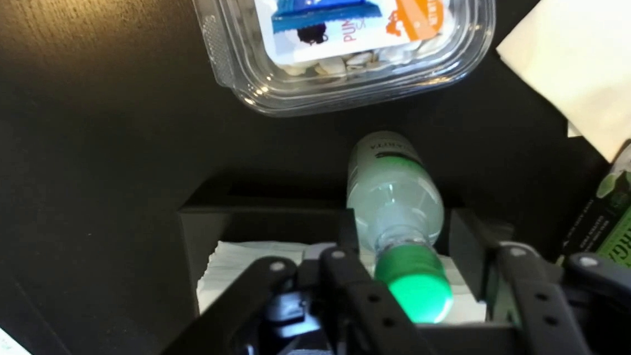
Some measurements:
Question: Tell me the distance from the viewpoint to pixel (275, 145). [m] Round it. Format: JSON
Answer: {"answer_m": 0.29}

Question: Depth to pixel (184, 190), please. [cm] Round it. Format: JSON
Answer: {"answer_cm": 31}

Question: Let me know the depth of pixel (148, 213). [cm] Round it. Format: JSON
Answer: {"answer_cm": 32}

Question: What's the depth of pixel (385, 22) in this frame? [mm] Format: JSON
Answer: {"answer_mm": 192}

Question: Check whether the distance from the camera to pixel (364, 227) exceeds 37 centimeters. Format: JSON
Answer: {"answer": false}

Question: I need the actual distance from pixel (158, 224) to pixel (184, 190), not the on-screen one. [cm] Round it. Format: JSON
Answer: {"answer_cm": 4}

